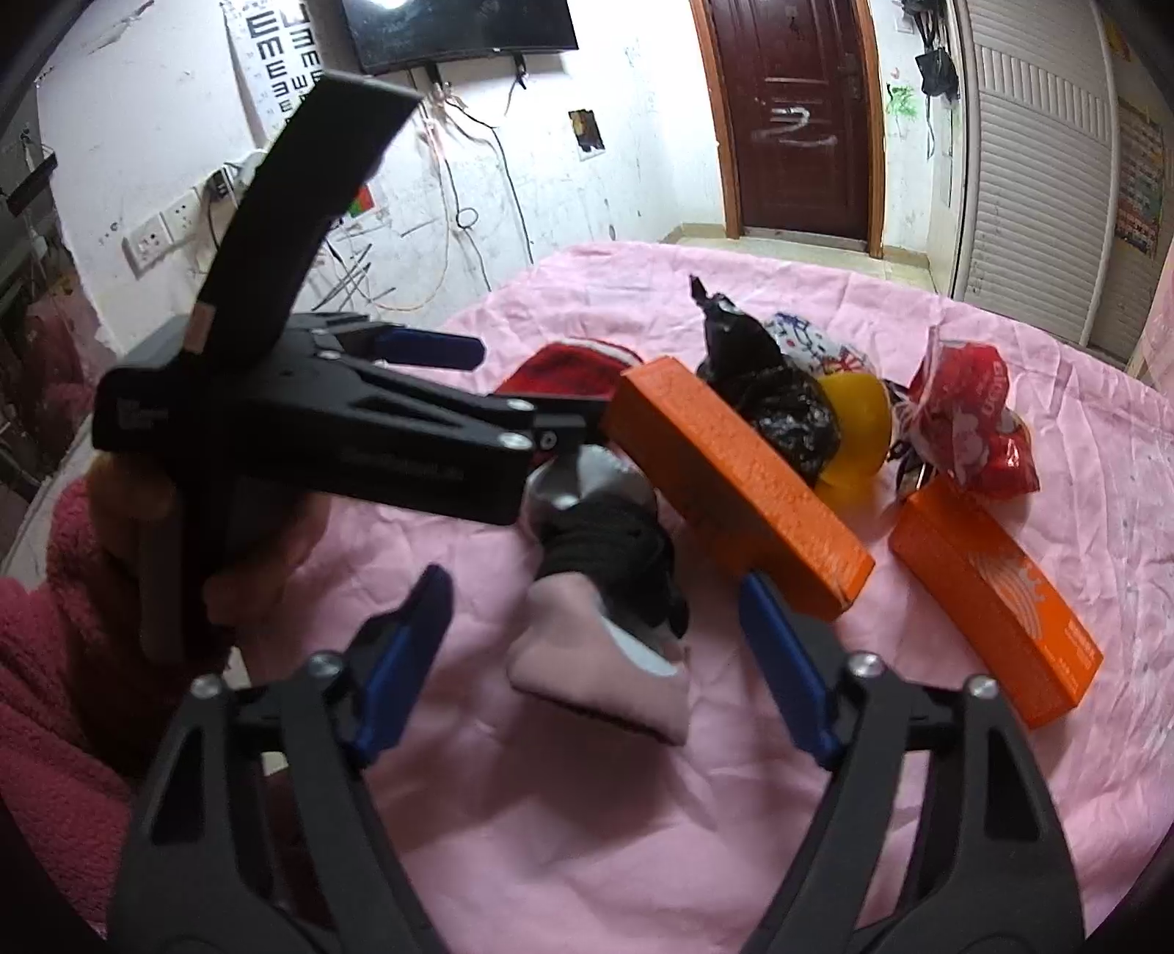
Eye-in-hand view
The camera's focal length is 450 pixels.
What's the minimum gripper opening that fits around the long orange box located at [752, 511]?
About 32 mm.

